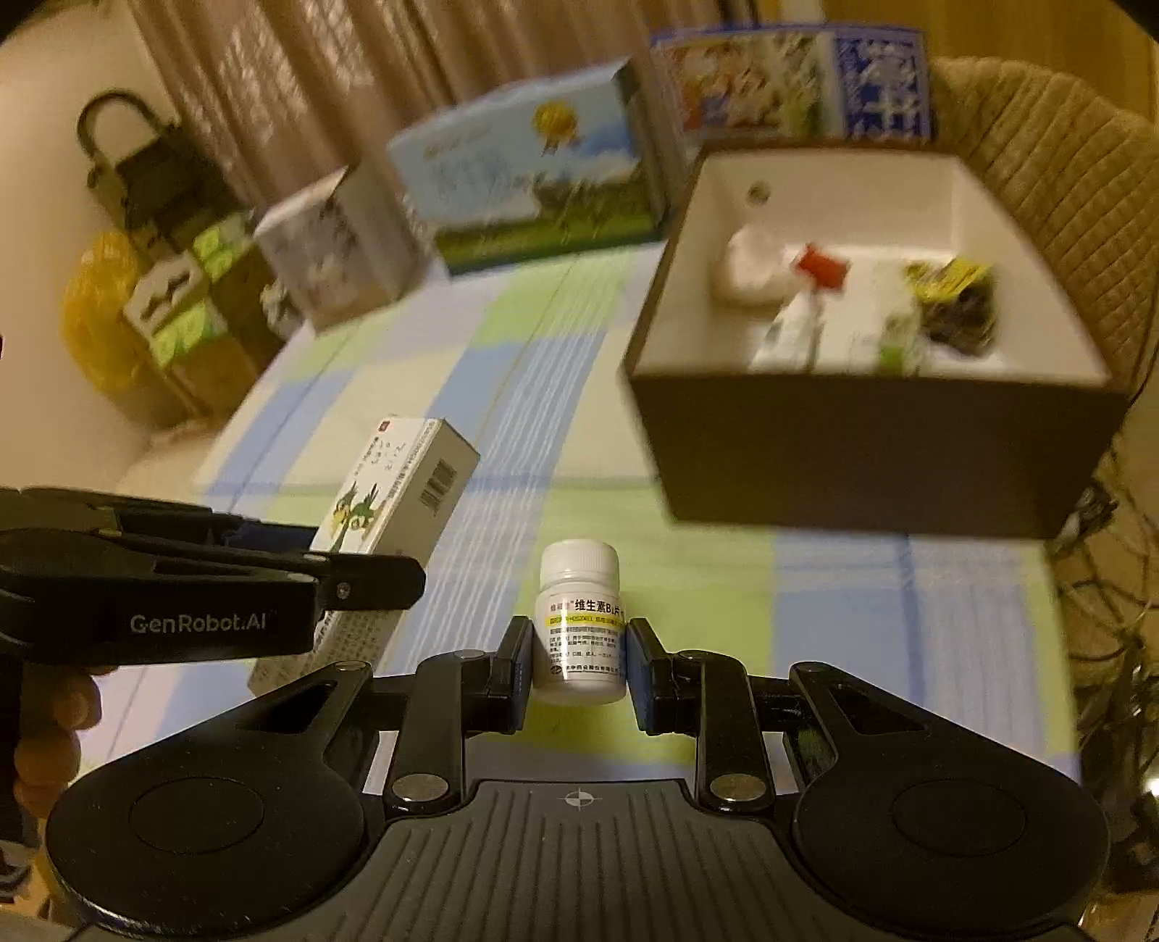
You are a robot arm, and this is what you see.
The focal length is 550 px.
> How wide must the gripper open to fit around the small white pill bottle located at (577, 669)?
Approximately 0.9 in
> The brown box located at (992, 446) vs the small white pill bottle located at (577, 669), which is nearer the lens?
The small white pill bottle
